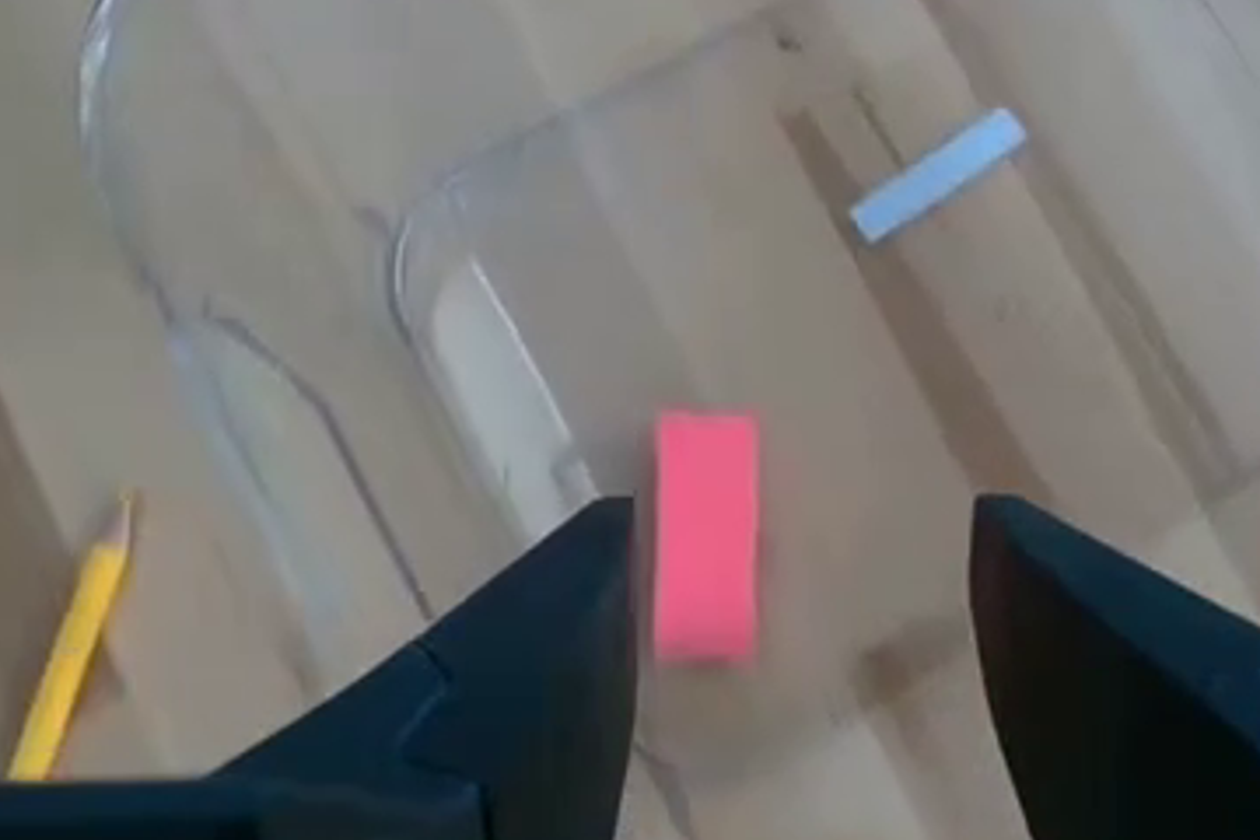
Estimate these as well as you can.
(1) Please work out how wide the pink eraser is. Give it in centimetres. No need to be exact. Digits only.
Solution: 2
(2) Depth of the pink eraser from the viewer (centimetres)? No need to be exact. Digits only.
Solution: 24
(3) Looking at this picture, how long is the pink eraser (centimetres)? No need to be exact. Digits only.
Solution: 5
